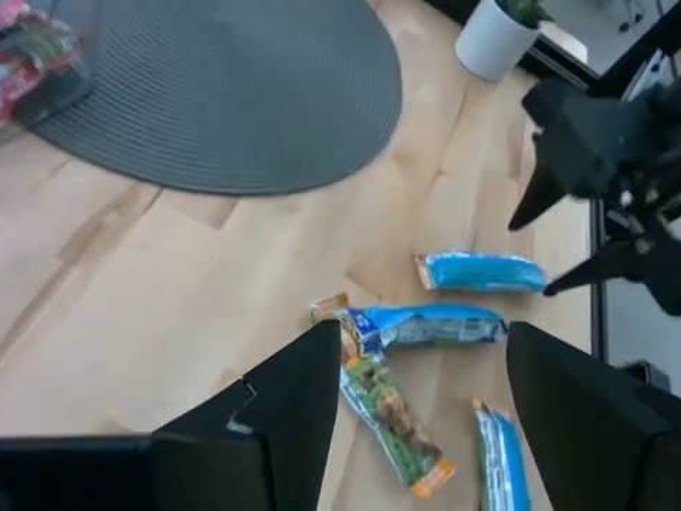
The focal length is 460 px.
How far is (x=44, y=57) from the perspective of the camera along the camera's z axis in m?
0.298

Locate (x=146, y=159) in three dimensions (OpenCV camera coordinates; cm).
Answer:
(-12.8, -6.4, 31.7)

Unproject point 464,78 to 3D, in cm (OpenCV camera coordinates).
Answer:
(14.5, -20.6, 52.4)

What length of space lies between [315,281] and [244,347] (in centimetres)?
6.8

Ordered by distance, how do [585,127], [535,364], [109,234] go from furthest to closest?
[109,234] → [585,127] → [535,364]

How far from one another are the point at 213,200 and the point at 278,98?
4.78 inches

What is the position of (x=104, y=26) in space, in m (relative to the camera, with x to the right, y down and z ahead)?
(-0.175, -0.171, 0.359)

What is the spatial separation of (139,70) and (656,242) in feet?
1.211

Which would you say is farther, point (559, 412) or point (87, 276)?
point (87, 276)

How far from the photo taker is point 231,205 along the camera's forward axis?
327mm

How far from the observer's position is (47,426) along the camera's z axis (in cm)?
23.1

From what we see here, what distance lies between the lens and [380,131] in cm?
42.1

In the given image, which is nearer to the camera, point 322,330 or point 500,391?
point 322,330

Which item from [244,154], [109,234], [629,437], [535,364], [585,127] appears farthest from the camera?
[244,154]

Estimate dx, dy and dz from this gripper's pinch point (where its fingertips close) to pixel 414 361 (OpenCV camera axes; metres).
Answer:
(0.033, 0.055, 0.212)

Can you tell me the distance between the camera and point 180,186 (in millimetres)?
318

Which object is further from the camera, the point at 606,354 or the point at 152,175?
the point at 606,354

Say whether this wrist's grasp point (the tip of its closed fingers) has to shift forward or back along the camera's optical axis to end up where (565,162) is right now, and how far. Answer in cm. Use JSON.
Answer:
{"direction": "forward", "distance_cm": 13.8}

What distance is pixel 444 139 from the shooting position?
45.5 centimetres

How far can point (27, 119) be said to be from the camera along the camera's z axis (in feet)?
0.983

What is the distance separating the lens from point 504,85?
55.4 cm

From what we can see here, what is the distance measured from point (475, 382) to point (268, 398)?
293 mm

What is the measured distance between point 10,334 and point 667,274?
0.348m

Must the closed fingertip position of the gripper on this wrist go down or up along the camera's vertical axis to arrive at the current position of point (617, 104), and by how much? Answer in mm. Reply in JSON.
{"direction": "up", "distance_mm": 108}

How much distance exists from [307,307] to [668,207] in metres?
0.240

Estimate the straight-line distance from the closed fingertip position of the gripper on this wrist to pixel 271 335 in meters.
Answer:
0.197

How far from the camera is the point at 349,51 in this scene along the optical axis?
460 mm
